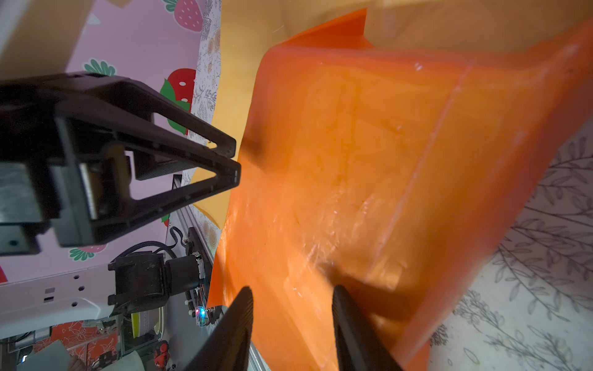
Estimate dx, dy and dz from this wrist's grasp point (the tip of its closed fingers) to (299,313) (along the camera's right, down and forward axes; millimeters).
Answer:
(4, 17, 20)

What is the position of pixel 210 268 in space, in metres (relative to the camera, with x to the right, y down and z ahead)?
(-0.162, 0.160, 0.406)

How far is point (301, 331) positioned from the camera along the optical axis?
0.371 feet

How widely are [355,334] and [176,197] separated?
0.109 m

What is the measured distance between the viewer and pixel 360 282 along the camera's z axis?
0.286 ft

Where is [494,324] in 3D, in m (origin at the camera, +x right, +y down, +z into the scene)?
(0.110, 0.073, 0.113)

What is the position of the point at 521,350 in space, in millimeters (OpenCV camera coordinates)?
(116, 81, 106)

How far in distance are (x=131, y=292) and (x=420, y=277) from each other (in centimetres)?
41.6

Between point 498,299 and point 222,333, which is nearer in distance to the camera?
point 222,333

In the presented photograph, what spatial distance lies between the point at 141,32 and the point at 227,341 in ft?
2.025

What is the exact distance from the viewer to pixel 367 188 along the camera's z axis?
87mm

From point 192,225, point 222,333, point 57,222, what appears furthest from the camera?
point 192,225

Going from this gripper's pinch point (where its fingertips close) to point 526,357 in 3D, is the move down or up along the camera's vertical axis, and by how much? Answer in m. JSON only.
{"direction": "down", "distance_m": 0.033}

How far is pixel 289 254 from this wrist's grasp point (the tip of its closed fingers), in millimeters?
26

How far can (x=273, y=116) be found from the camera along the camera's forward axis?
0.411ft

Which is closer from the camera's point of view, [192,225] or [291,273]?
[291,273]

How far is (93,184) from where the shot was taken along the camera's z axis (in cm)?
9.6

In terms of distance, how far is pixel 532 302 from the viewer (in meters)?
0.103

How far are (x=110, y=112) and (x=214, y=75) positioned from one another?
14.40 inches

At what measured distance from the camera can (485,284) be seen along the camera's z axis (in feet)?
0.380

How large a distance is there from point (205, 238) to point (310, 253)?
0.393 m

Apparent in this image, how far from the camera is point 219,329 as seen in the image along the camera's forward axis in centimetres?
6.9

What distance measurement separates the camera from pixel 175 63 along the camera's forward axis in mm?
519

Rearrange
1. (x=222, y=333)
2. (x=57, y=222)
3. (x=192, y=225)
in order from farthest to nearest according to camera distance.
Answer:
(x=192, y=225) > (x=57, y=222) > (x=222, y=333)

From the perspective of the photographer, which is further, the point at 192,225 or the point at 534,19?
the point at 192,225

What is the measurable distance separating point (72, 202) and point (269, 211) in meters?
0.092

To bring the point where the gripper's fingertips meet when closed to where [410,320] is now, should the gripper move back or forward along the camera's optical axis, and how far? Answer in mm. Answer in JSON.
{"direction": "back", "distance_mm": 19}
